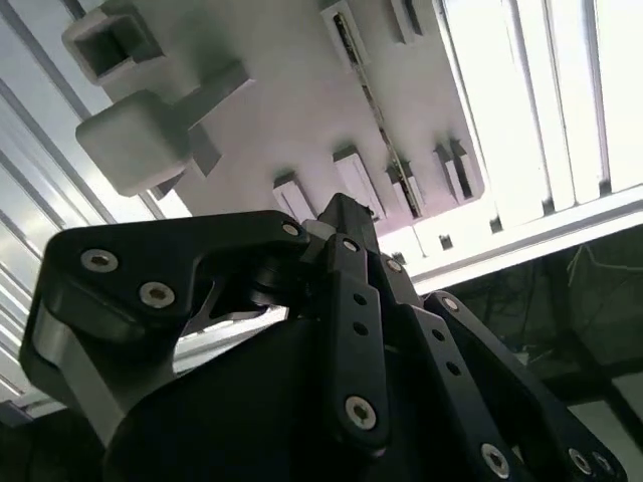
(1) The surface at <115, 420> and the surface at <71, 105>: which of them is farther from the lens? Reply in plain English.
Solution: The surface at <71, 105> is more distant.
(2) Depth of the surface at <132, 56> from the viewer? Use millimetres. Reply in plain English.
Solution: Depth: 219 millimeters.
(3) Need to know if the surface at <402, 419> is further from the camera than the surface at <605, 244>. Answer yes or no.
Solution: no
